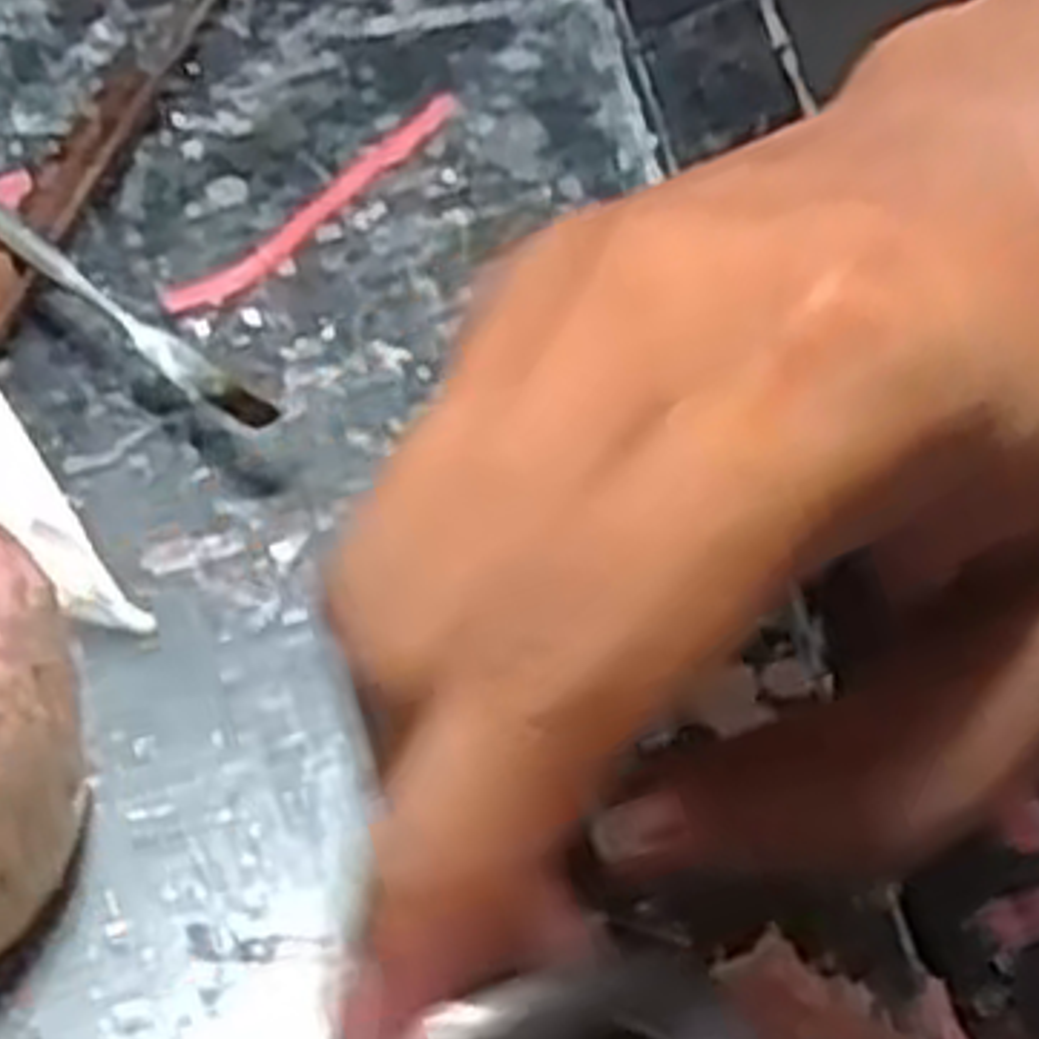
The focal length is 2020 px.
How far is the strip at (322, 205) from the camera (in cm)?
38.2
